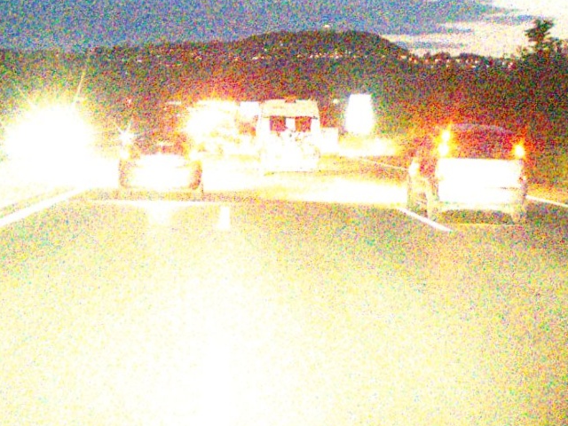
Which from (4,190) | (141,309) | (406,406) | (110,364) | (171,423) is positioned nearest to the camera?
(171,423)

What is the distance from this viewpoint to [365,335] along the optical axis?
35.8 ft

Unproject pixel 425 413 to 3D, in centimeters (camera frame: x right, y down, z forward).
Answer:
(78, 105, 799)

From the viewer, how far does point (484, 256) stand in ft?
58.8

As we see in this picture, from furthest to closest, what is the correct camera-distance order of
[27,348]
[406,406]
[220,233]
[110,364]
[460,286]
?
[220,233] → [460,286] → [27,348] → [110,364] → [406,406]

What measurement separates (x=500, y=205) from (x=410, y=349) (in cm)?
1324

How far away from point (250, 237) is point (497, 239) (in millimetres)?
3471

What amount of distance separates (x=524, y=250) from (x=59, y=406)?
11621 millimetres

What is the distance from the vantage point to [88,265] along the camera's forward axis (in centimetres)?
1577

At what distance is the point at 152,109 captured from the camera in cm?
2834

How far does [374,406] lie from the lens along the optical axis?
8055mm

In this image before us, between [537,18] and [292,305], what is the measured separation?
6693 cm

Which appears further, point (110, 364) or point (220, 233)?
point (220, 233)

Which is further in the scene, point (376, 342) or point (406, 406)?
point (376, 342)

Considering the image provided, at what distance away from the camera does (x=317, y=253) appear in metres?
17.7

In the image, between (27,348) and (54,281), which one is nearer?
(27,348)

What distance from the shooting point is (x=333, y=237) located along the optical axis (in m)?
20.4

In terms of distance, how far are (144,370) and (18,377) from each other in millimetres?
787

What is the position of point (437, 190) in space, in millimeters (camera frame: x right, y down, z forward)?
(2570, -371, 24030)

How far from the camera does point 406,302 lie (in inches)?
512

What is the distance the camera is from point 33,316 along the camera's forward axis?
38.0ft

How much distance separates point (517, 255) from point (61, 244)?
5.79m

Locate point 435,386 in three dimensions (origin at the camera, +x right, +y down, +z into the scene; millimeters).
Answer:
(913, 998, 8781)
